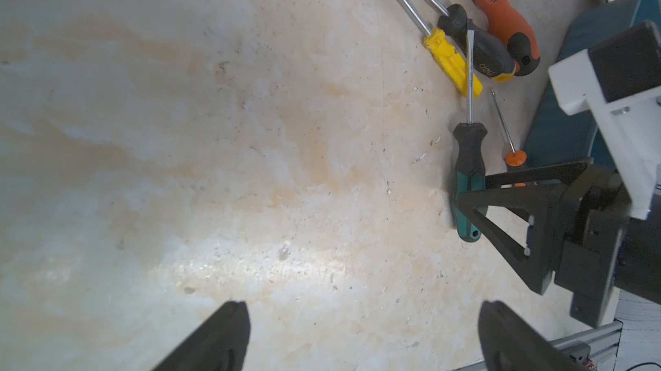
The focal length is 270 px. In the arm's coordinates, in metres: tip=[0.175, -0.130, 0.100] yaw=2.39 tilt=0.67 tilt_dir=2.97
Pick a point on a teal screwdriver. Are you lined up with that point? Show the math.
Teal screwdriver: pixel (470, 131)
Where the gripper would land if it went straight down: (274, 225)
Gap right in the image ≈ 0.154 m
Gap up in the image ≈ 0.049 m
Image right, in the arm's axes = (cos(yaw), sin(yaw)) = (cos(2.39), sin(2.39)) = (-0.731, 0.683)
Image up, in the arm's axes = (-sin(yaw), cos(yaw)) = (-0.683, -0.731)
Move = gap right × image right + gap up × image up = 0.154 × (-0.731, 0.683) + 0.049 × (-0.683, -0.731) = (-0.146, 0.069) m
Target = tip + move = (0.175, -0.130) + (-0.146, 0.069) = (0.029, -0.061) m
Distance to move = √((-0.146)² + 0.069²) = 0.161 m
Lined up (within 0.02 m)? 0.161 ≥ 0.02, so no
